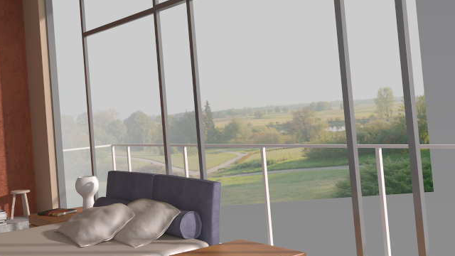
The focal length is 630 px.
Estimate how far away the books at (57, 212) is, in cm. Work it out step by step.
Endpoints: (37, 215), (76, 209)
Physical size ≈ 37.6 cm
Apparent size = √((76 - 37)² + (215 - 209)²) = 39 px
Depth = focal length × physical size / apparent size = 630 × 37.6 / 39 = 607.4 cm
